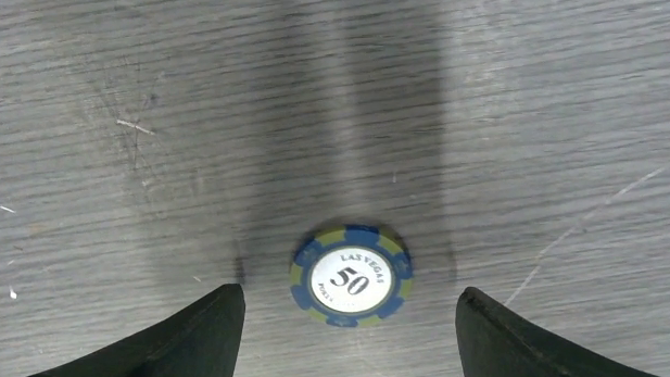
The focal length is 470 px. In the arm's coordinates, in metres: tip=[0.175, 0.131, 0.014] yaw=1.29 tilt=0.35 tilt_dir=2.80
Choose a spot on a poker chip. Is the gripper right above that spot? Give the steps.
Poker chip: at (353, 262)
Where the gripper would land: (346, 286)
Gap right in the image: about 0.003 m
Gap up in the image: about 0.009 m
Image right, in the arm's axes = (cos(yaw), sin(yaw)) = (cos(1.29), sin(1.29)) = (0.277, 0.961)
Image up, in the arm's axes = (-sin(yaw), cos(yaw)) = (-0.961, 0.277)
Move = gap right * image right + gap up * image up = 0.003 * (0.277, 0.961) + 0.009 * (-0.961, 0.277) = (-0.008, 0.005) m
Goal = tip + move = (0.175, 0.131) + (-0.008, 0.005) = (0.167, 0.136) m
Length of the move = sqrt((-0.008)^2 + 0.005^2) = 0.009 m
Lined up (within 0.02 m)? 0.009 < 0.02, so yes
